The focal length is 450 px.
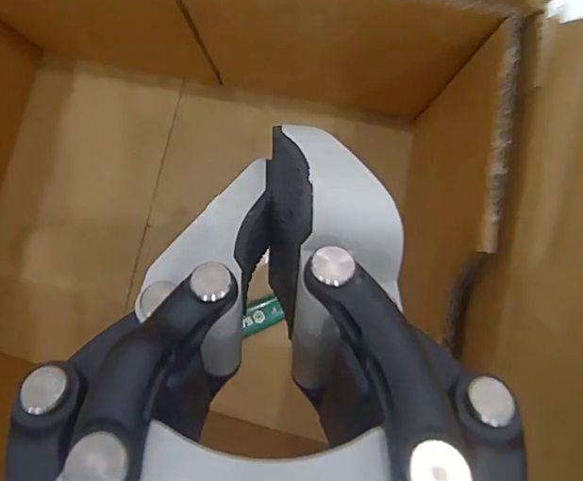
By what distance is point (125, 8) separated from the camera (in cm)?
21.8

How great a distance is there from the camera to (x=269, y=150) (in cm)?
32.3

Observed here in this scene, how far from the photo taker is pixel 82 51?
0.985ft

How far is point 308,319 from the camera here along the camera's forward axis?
0.307 feet

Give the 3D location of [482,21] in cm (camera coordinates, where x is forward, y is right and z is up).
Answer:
(16.7, 7.5, 8.5)

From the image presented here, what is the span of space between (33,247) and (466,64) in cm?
30.8

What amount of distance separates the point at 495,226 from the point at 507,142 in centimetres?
3.1

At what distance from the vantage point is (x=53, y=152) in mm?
325

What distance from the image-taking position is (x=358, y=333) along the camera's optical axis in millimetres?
85

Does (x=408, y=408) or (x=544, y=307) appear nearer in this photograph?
(x=408, y=408)

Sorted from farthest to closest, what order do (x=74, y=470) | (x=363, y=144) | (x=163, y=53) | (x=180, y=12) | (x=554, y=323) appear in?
(x=363, y=144) → (x=163, y=53) → (x=180, y=12) → (x=554, y=323) → (x=74, y=470)

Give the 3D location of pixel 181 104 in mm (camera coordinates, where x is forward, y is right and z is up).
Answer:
(324, -84, 100)

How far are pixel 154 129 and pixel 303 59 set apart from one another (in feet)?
0.46

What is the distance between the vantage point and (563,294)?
5.67 inches

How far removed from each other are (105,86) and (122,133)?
0.129 feet

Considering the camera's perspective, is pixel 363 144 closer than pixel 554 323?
No

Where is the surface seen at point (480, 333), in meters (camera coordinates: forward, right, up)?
(0.174, 0.068, -0.034)

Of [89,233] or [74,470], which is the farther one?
[89,233]

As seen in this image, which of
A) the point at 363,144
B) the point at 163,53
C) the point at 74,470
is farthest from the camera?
the point at 363,144

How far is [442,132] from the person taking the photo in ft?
0.77

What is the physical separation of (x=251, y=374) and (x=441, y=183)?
0.589 ft

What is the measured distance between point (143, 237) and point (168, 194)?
35mm

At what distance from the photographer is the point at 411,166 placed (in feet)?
1.01
